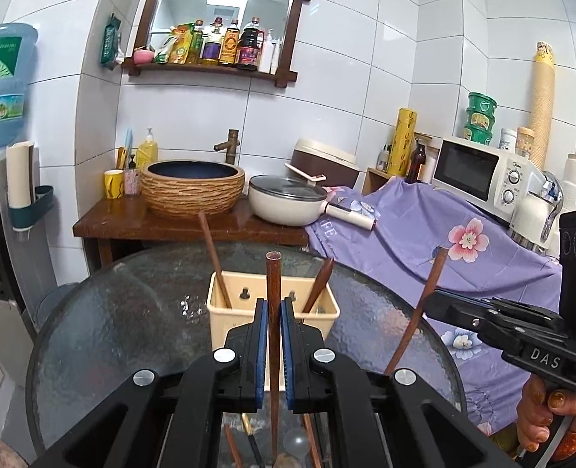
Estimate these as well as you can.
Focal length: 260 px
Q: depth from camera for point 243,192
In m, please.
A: About 1.147 m.
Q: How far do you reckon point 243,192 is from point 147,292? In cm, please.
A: They're about 75.2 cm apart.
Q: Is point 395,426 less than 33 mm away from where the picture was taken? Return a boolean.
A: False
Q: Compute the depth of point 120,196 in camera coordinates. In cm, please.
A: About 90.5 cm from the camera.
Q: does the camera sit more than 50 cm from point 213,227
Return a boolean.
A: True
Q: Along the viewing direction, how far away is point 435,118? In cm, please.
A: Approximately 108.9 cm.
